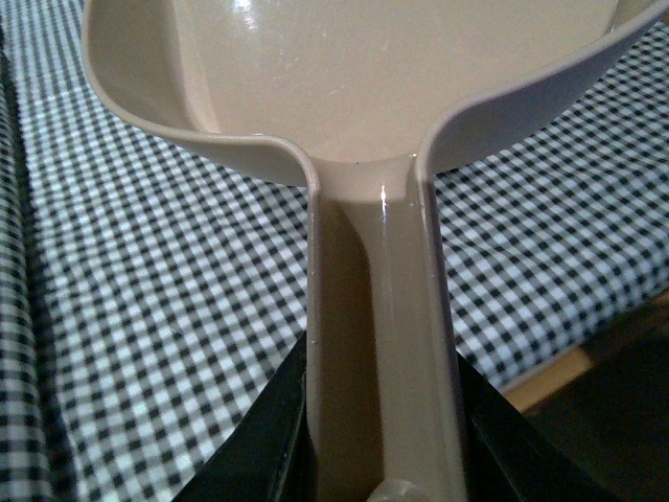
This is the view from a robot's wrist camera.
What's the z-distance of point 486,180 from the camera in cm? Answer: About 51.0 cm.
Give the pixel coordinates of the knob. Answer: I don't see a knob.
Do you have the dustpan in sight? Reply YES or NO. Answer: YES.
